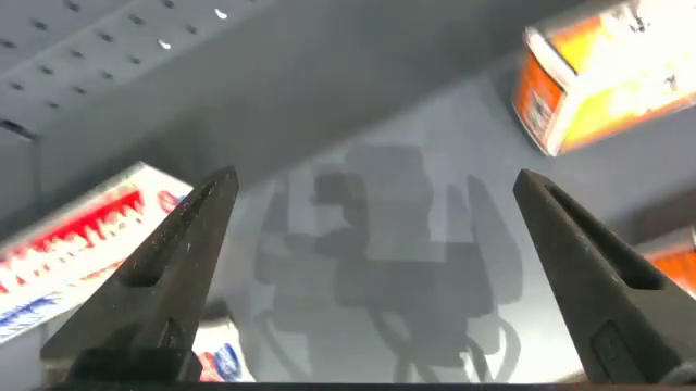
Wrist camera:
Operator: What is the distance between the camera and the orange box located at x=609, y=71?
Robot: 135 mm
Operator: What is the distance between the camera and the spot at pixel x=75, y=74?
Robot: 254 mm
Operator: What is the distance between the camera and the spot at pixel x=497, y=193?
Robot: 180 mm
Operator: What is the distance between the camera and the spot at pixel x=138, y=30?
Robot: 246 mm
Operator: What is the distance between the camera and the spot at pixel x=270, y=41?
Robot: 252 mm
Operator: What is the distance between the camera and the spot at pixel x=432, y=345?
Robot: 164 mm
